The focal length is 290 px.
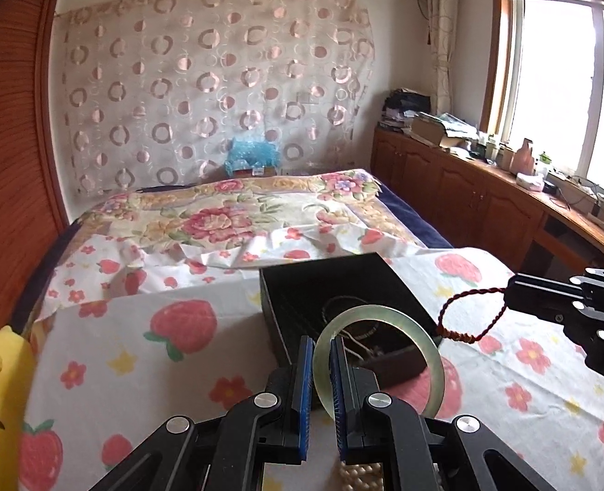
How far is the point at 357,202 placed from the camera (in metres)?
1.264

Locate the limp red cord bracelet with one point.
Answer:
(471,316)

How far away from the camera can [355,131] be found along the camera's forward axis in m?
2.105

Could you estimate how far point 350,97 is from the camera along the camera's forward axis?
1921 millimetres

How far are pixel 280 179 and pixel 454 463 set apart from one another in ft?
4.559

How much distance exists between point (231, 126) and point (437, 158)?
4.560 ft

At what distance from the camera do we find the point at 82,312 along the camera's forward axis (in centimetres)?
27.1

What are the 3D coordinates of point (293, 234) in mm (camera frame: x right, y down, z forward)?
(-28, -38, 986)

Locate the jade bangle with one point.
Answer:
(380, 357)

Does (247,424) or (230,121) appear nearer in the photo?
(247,424)

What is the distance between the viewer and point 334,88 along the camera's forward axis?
73.29 inches

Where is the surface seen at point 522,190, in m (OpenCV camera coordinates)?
(1.025, -0.290, 1.031)

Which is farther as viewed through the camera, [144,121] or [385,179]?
[385,179]

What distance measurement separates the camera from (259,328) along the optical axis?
27.7 cm

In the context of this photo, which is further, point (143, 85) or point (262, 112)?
point (262, 112)

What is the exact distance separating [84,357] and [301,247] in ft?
2.412

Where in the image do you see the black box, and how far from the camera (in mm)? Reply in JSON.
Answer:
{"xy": [323, 279], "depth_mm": 291}

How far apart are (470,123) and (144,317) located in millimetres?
2182

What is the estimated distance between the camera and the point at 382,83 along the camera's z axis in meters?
1.941

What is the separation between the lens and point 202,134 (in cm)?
180.6
